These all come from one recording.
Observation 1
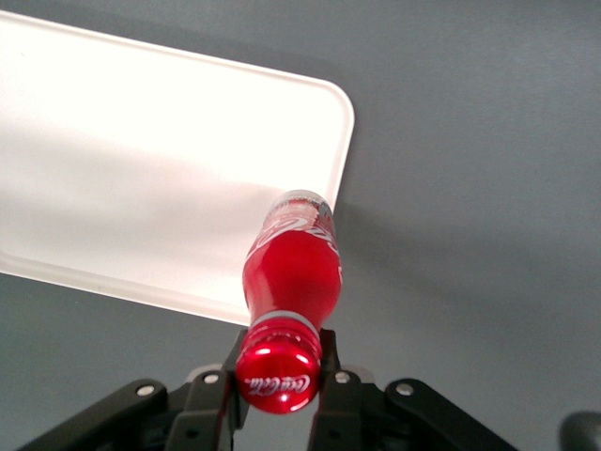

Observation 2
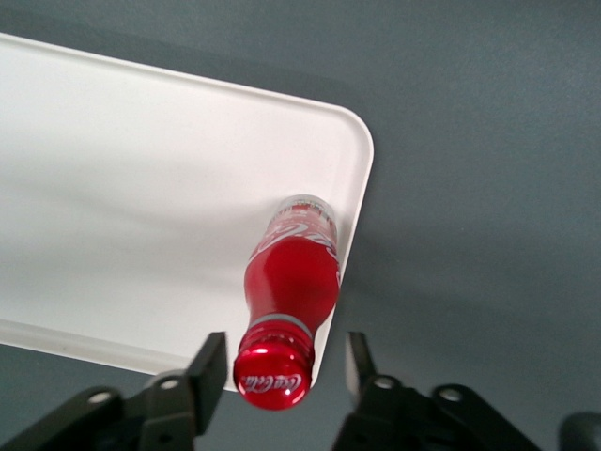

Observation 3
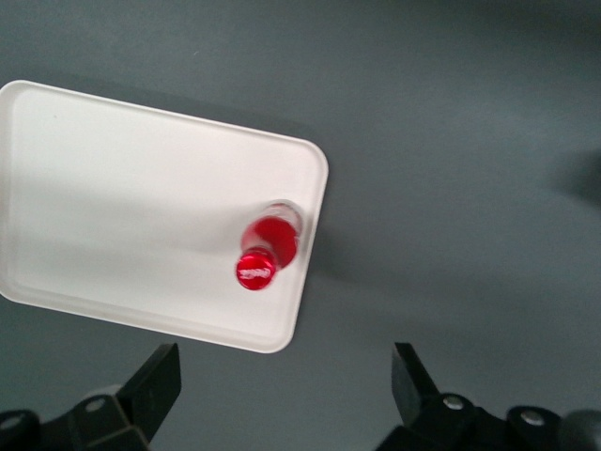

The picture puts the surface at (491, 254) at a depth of 43.8 cm.
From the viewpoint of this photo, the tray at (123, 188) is 42.7 cm away.
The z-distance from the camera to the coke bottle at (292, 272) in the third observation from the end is 16.4 cm.
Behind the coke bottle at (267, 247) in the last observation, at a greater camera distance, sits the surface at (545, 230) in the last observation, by 16.3 cm.
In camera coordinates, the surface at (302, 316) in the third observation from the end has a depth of 14.4 cm.
